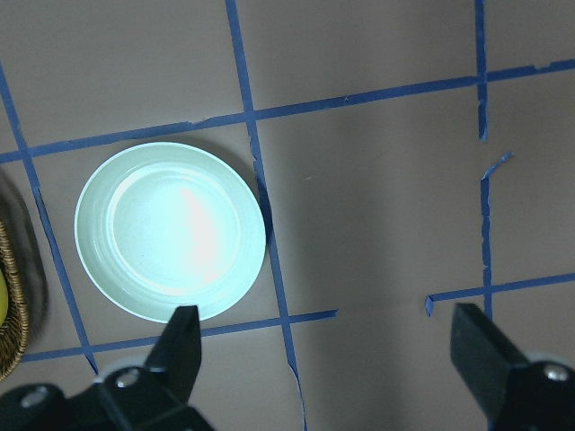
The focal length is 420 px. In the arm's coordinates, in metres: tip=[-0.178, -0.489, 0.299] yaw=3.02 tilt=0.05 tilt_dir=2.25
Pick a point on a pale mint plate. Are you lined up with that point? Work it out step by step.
Pale mint plate: pixel (172, 232)
Spot straight below the gripper: (301, 183)
Error right in the picture: about -0.142 m
Error up in the picture: about -0.050 m
Picture right, in the arm's axes = (cos(yaw), sin(yaw)) = (cos(3.02), sin(3.02)) = (-0.993, 0.121)
Picture up, in the arm's axes = (-sin(yaw), cos(yaw)) = (-0.121, -0.993)
Move = error right * picture right + error up * picture up = -0.142 * (-0.993, 0.121) + (-0.050) * (-0.121, -0.993) = (0.147, 0.032) m
Goal = tip + move = (-0.178, -0.489) + (0.147, 0.032) = (-0.031, -0.457) m
Length of the move = sqrt(0.147^2 + 0.032^2) = 0.150 m
Lined up (within 0.02 m)? 0.150 >= 0.02, so no
